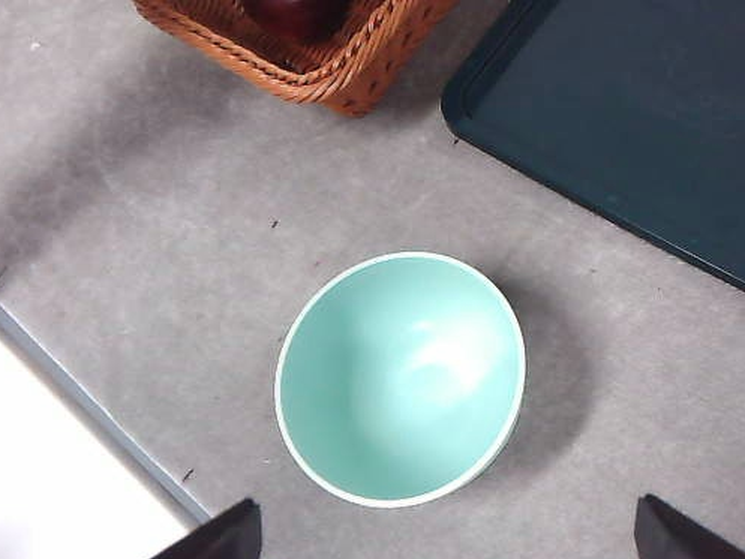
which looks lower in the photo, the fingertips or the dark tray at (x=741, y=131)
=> the fingertips
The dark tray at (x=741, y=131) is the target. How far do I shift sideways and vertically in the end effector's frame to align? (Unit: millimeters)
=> right: 151mm / up: 54mm
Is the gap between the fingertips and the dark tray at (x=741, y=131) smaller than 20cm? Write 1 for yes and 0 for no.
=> 0
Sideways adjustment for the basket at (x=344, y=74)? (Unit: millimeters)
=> left: 55mm
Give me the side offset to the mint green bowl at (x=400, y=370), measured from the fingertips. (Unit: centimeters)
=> left: 2.6cm
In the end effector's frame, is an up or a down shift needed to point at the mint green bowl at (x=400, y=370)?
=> down
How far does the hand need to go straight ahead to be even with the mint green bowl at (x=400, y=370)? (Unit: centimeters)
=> 23.0cm
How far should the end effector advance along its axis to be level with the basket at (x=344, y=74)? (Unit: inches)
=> 11.2in
